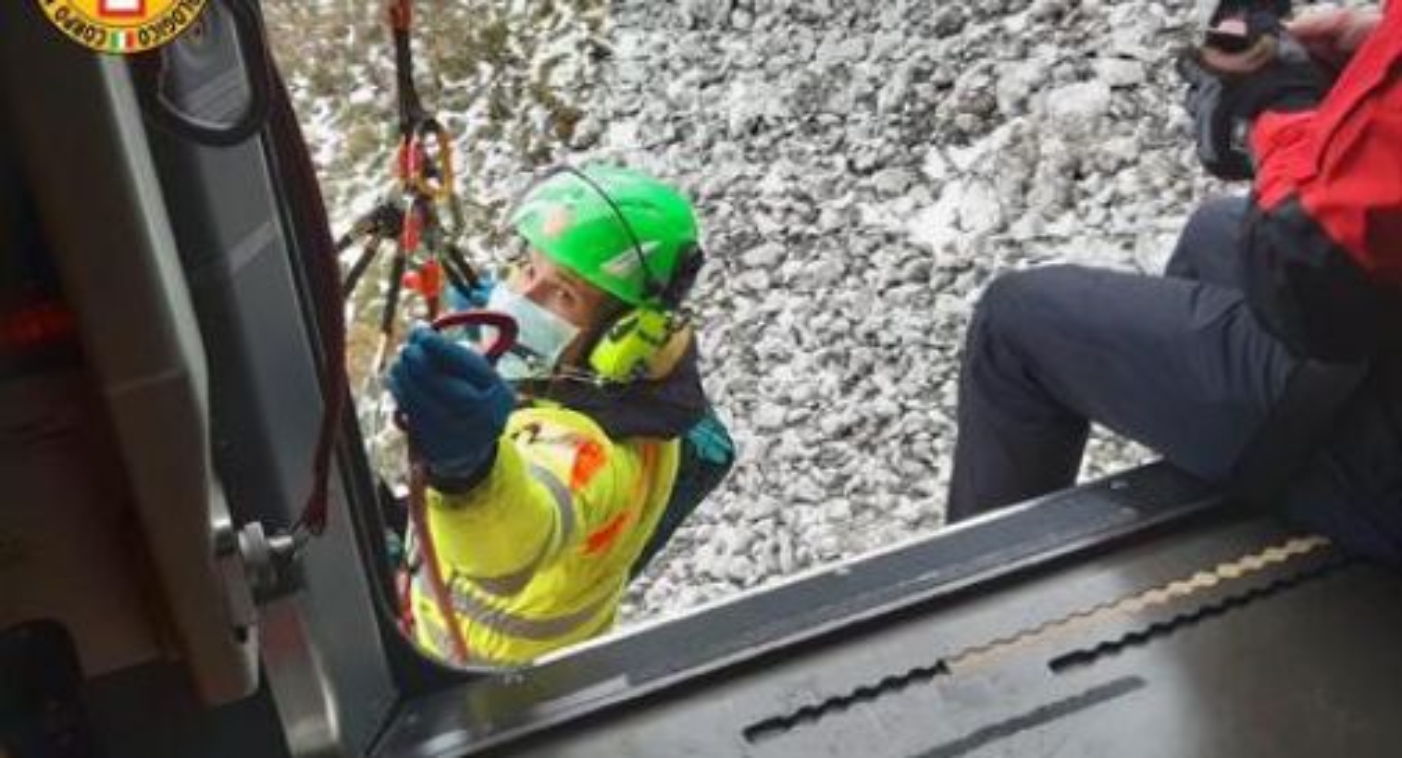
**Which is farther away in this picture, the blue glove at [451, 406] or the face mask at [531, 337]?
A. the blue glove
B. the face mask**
B

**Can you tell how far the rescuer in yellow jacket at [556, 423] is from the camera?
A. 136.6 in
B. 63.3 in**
A

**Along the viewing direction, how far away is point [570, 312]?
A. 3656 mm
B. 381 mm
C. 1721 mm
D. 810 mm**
A

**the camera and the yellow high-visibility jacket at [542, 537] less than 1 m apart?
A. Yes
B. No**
B

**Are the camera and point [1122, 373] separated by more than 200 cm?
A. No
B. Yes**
B

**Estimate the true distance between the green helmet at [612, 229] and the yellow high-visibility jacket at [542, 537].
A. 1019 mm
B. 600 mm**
B

